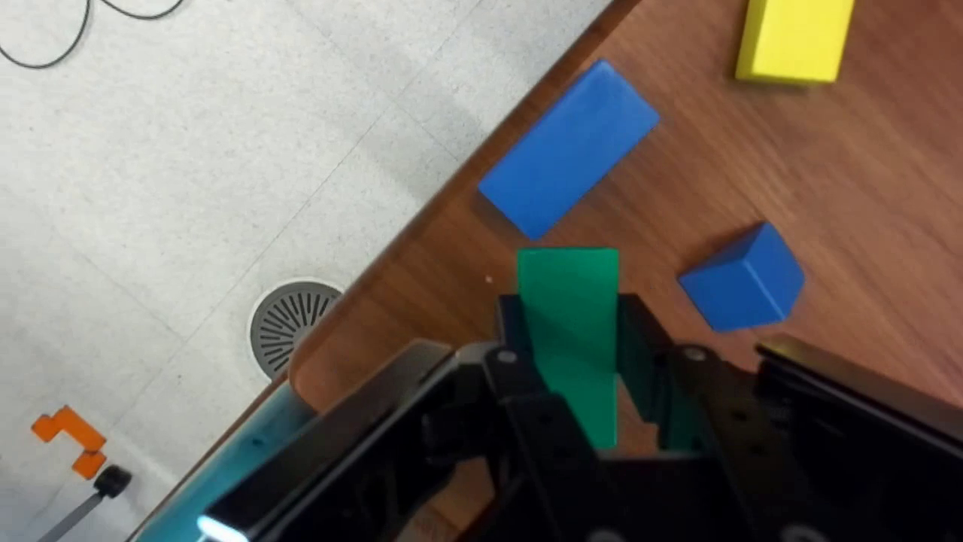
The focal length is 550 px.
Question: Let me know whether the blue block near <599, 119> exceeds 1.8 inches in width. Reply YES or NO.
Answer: NO

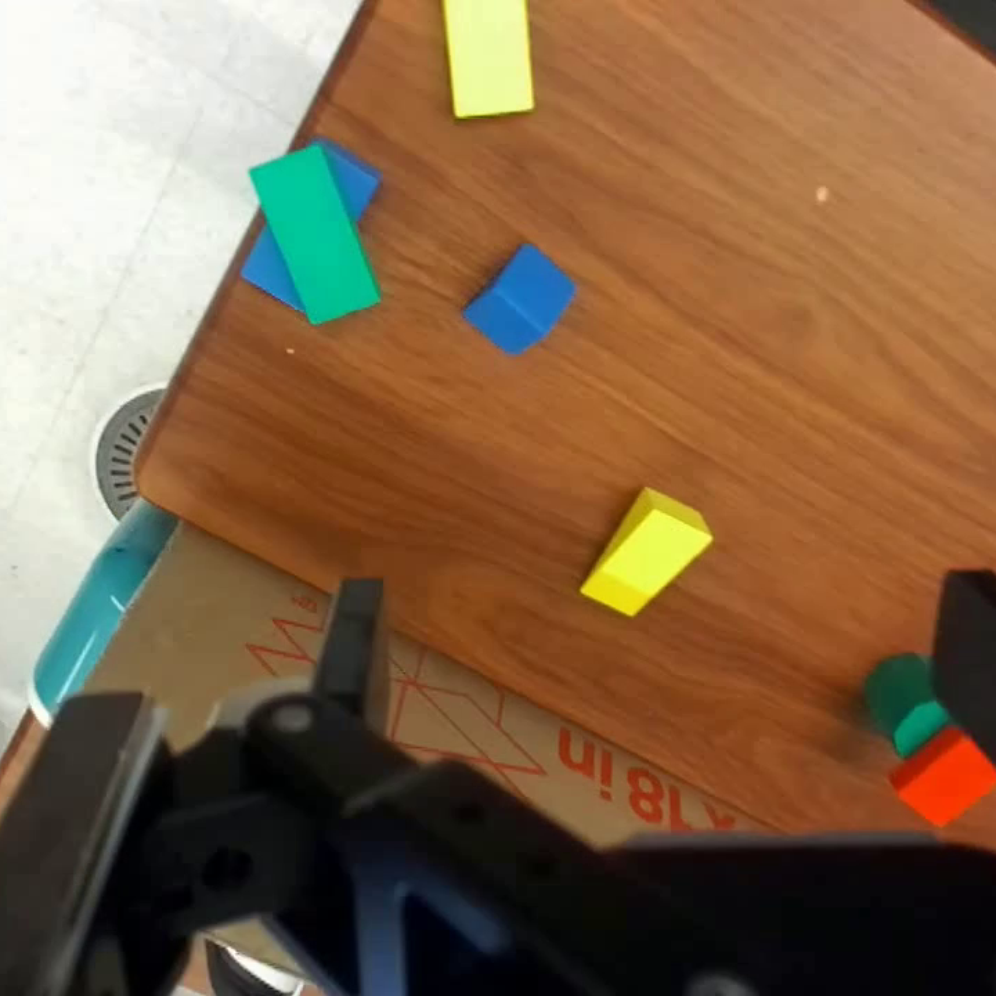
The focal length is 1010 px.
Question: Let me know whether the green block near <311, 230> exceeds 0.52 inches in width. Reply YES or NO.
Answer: YES

